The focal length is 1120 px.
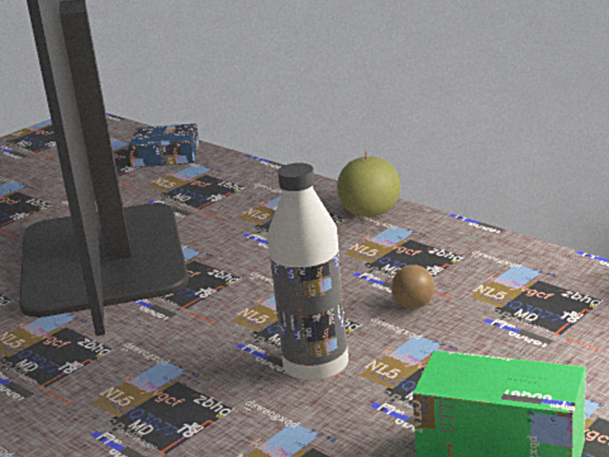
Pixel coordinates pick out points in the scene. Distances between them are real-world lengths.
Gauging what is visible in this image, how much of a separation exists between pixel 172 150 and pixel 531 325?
0.605 meters

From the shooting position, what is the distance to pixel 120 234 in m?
1.215

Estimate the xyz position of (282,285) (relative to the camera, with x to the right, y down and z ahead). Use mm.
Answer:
(-18, 49, 965)

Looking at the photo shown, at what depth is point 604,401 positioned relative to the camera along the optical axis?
0.924 metres

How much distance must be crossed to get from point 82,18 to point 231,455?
462mm

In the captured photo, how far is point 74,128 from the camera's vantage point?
103.5 cm

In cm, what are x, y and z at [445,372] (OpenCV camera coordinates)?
(10.8, 11.1, 85.9)

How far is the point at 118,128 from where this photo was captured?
1.621m

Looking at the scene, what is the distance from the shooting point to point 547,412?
0.803 metres

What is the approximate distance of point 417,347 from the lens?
3.374 feet

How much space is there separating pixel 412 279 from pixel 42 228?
0.475 m

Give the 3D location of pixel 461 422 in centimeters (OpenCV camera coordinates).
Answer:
(11.7, 14.5, 83.5)

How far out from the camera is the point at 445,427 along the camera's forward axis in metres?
0.842

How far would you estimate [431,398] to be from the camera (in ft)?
2.739

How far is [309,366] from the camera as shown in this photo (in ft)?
3.256
